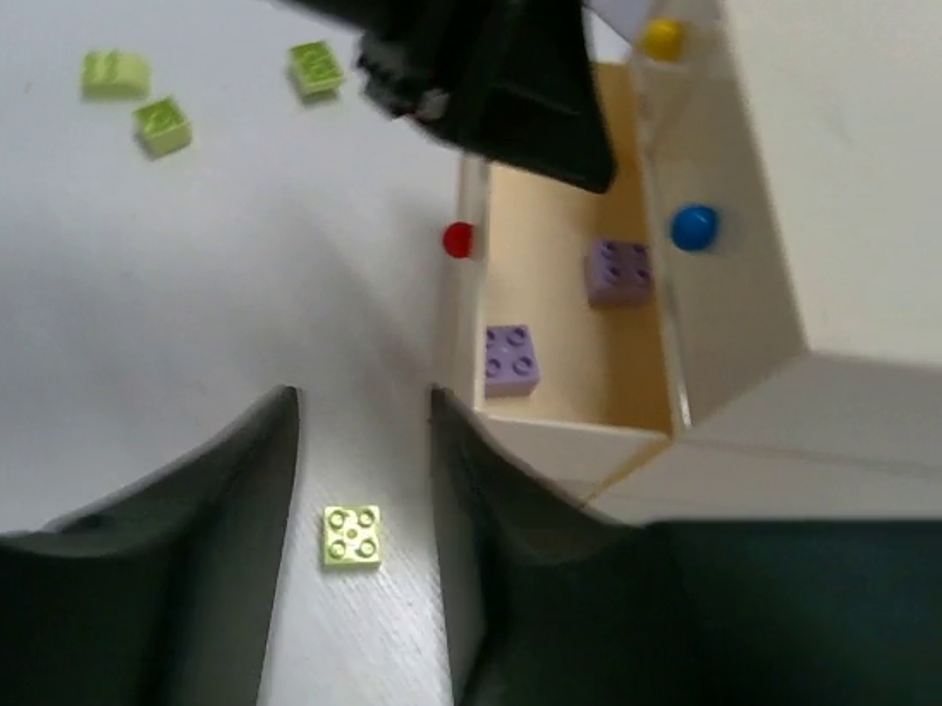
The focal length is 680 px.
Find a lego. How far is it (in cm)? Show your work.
Pixel: (351, 528)
Edge pixels: (352, 507), (352, 566)
Apparent span = 566 - 507 = 59 px
True span: about 3.1 cm
Distance from the camera = focal length * true span / apparent span = 680 * 3.1 / 59 = 35.7 cm
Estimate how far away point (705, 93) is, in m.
0.278
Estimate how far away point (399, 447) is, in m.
0.416
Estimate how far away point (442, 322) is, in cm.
46.3
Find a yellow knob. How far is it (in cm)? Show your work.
Pixel: (664, 35)
Edge pixels: (659, 61), (666, 19)
Apparent span = sqrt((666 - 659)^2 + (61 - 19)^2) = 43 px
True span: about 1.9 cm
Distance from the camera = focal length * true span / apparent span = 680 * 1.9 / 43 = 30.0 cm
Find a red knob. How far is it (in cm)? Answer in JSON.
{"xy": [458, 232], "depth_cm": 34.3}
